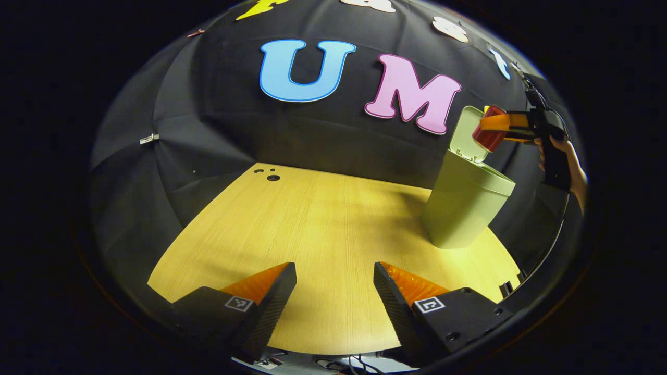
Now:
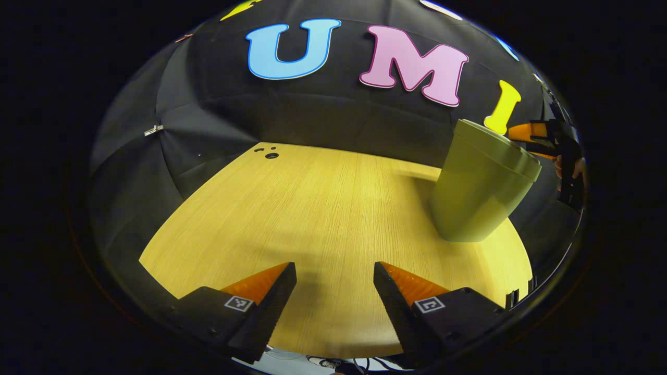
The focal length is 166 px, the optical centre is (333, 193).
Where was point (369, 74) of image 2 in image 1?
[374, 104]
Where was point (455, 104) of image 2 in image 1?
[442, 132]
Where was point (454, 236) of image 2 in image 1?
[444, 244]
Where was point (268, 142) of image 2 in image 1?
[265, 163]
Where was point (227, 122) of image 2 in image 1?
[227, 138]
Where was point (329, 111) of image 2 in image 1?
[332, 137]
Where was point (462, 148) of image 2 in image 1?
[451, 175]
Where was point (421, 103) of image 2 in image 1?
[414, 132]
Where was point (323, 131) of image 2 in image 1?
[324, 155]
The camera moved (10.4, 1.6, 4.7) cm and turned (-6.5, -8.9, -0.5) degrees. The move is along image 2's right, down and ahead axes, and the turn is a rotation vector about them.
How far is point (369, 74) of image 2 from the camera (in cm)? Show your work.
Same point in image 1: (374, 104)
Lens distortion: too large to triangulate
Depth ≈ 38.4 cm
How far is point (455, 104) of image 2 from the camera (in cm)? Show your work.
Same point in image 1: (442, 132)
Lens distortion: too large to triangulate
Depth ≈ 36.9 cm
